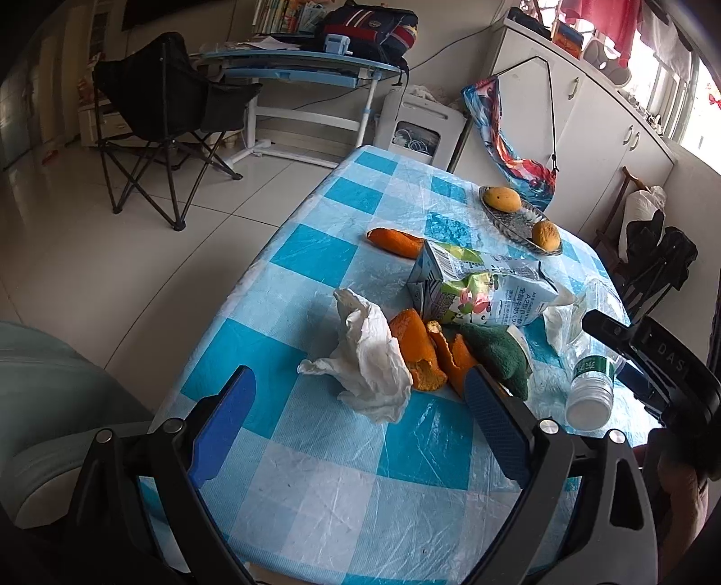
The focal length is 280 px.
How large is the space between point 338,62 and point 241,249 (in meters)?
0.742

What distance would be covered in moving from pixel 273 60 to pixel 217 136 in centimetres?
51.2

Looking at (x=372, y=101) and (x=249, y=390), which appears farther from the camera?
(x=372, y=101)

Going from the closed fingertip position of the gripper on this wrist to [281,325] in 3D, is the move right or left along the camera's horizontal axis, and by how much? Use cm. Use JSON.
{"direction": "left", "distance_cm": 4.7}

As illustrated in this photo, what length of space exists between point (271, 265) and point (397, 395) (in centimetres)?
12.9

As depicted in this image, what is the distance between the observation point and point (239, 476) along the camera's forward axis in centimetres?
10.0

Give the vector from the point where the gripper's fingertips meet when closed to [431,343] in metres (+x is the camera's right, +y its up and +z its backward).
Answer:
(0.043, 0.005, -0.027)

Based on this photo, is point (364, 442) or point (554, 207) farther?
point (554, 207)

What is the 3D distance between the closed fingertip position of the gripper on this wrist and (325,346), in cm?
3.7

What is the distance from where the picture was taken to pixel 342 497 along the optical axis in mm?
105

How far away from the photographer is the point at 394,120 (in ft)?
3.312

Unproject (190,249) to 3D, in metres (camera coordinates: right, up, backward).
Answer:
(-0.529, 0.134, -0.752)

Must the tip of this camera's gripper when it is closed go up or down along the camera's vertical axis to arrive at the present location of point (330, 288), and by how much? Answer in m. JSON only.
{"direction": "up", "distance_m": 0.038}

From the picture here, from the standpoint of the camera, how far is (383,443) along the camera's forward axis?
0.423 feet

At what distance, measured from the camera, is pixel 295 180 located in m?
1.156

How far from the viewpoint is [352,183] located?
304mm

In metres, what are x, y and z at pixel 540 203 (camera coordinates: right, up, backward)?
(0.833, 0.408, -1.032)

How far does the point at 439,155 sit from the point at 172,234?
111.0 cm

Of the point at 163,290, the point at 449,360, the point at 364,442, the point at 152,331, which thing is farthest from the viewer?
the point at 163,290

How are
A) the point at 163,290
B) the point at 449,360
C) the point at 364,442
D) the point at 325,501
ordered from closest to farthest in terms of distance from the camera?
the point at 325,501
the point at 364,442
the point at 449,360
the point at 163,290

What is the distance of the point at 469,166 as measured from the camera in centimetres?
108.3

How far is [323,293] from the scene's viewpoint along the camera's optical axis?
0.617 feet

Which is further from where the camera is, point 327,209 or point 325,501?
point 327,209

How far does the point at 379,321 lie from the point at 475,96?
1.129 metres

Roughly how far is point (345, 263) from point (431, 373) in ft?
0.348

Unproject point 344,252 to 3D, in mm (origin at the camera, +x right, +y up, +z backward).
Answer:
(-11, 32, -222)

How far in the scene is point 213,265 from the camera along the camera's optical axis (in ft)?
2.413
